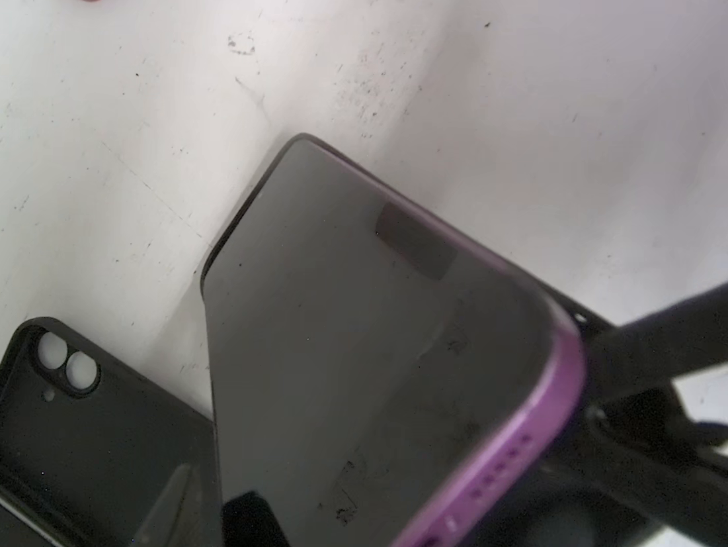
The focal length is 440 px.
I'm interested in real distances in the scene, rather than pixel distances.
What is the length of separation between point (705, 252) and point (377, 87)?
0.445 feet

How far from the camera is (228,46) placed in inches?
7.65

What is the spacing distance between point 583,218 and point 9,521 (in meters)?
0.273

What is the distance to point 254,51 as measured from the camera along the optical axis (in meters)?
0.194

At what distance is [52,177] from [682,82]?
0.275 m

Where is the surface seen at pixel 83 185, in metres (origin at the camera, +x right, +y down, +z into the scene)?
(-0.137, -0.040, 0.193)

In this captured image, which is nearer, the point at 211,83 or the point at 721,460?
the point at 721,460

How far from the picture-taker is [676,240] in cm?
19.2

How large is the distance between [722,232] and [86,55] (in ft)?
0.922

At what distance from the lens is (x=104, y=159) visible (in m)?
0.193

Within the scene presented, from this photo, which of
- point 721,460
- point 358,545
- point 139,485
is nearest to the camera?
point 358,545

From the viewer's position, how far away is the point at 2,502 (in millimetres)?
181

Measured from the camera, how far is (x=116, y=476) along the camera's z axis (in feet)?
0.607

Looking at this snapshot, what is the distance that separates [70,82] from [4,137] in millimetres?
45

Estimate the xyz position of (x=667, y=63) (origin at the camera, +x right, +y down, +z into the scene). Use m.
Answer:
(0.115, -0.078, 0.194)

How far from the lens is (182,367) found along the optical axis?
190 mm

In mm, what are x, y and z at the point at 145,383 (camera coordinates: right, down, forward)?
(-97, 45, 185)

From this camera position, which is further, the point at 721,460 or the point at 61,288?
the point at 61,288

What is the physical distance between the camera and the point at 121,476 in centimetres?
18.5

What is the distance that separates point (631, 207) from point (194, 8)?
0.671 feet

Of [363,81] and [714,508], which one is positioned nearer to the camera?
[714,508]

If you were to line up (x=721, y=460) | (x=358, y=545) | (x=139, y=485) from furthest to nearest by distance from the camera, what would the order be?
1. (x=139, y=485)
2. (x=721, y=460)
3. (x=358, y=545)

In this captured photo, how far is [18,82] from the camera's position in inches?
7.66
